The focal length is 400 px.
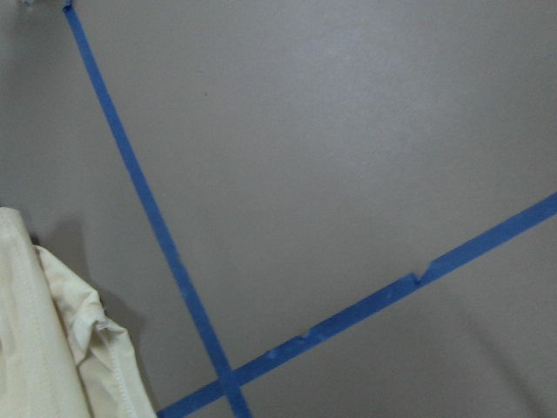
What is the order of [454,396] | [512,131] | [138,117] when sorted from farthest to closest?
[138,117] → [512,131] → [454,396]

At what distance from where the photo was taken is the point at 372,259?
0.240 m

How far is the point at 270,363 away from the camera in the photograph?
239 millimetres

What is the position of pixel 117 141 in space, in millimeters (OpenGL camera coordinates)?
(-124, 51, -310)

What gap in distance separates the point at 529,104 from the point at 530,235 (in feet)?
0.263

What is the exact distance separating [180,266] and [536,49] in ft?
0.868

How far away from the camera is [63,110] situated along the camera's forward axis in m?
0.332

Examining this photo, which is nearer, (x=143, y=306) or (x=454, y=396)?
(x=454, y=396)

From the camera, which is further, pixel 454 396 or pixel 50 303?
pixel 50 303

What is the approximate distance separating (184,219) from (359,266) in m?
0.123

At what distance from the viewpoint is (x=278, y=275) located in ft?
0.825

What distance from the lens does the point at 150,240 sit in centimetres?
28.0

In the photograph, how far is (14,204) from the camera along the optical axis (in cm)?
32.0

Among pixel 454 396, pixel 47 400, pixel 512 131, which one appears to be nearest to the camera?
pixel 454 396

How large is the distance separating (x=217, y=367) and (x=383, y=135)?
178 mm

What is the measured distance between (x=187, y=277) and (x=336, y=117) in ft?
0.477

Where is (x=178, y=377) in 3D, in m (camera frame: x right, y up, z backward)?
(-0.063, -0.106, -0.250)

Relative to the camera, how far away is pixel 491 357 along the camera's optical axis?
0.694ft

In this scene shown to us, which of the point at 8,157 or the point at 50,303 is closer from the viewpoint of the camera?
the point at 50,303

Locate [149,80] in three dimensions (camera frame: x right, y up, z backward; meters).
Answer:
(-0.103, 0.100, -0.317)

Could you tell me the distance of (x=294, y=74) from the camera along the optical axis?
28.6 centimetres

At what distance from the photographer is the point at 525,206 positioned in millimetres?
226

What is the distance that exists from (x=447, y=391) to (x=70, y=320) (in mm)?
243
